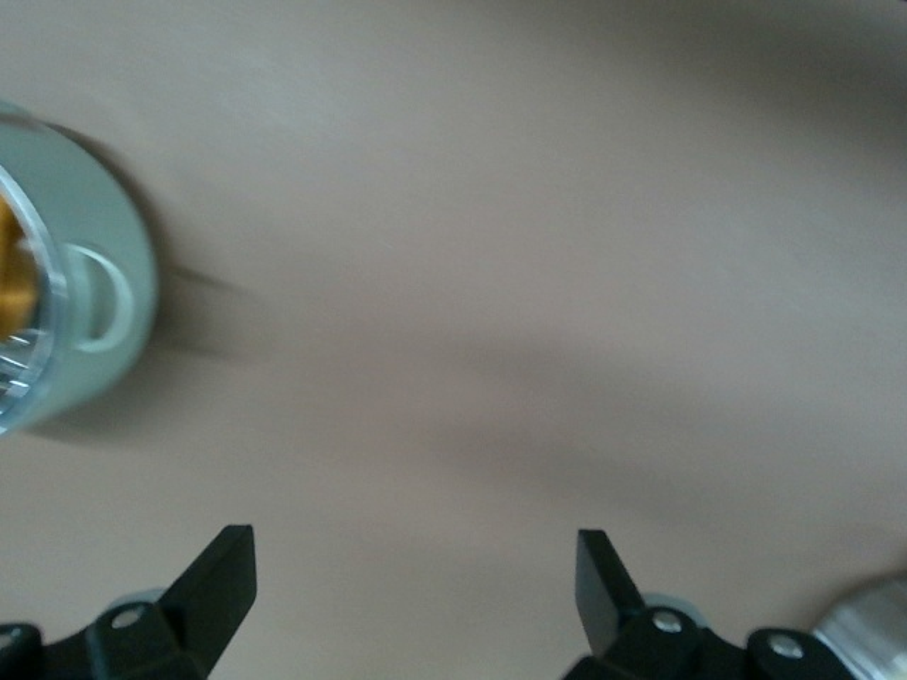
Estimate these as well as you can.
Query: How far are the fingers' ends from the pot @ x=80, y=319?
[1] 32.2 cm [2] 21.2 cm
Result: 1
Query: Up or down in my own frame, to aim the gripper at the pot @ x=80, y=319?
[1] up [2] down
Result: 1
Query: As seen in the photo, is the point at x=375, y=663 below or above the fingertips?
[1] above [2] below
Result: 2
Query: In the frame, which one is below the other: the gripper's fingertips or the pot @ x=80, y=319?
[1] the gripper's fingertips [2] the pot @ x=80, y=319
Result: 1
